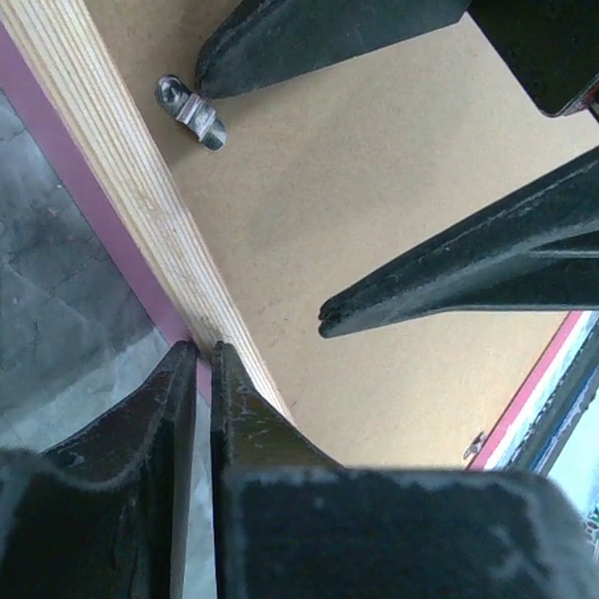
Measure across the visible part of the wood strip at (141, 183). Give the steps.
Actual size ≈ 1.4 cm
Endpoints: (111, 202), (167, 168)
Size in pixels = √((167 - 111)² + (202 - 168)²) = 66 px
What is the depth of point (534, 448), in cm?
49.9
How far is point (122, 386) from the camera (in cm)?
15.8
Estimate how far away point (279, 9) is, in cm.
11.4
